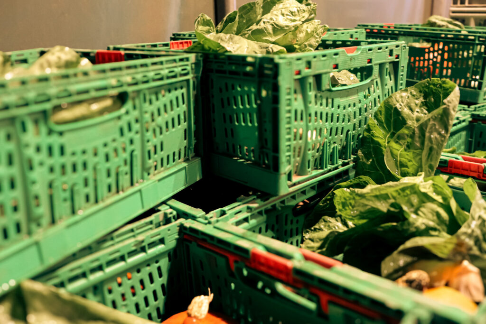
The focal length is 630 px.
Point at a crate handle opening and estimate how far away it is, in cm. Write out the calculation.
Position in the image: (86, 112)
Opposite edges: (47, 123), (127, 100)
Span in pixels = sqrt((127 - 47)^2 + (123 - 100)^2) = 83 px
Real span ≈ 13.7 cm
Depth = focal length * real span / span in pixels = 630 * 13.7 / 83 = 104.0 cm
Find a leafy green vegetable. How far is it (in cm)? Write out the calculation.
Position in the image: (381, 219)
Opposite edges: (303, 236), (455, 203)
Span in pixels = sqrt((455 - 303)^2 + (236 - 203)^2) = 156 px
Real span ≈ 30.3 cm
Depth = focal length * real span / span in pixels = 630 * 30.3 / 156 = 122.4 cm
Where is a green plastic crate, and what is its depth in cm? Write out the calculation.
Position in the image: (292, 110)
Opposite edges: (207, 144), (404, 74)
Span in pixels = sqrt((404 - 207)^2 + (144 - 74)^2) = 209 px
Real span ≈ 44.0 cm
Depth = focal length * real span / span in pixels = 630 * 44.0 / 209 = 132.6 cm
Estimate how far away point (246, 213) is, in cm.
128.1
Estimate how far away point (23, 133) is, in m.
0.952
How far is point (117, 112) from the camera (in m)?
1.085
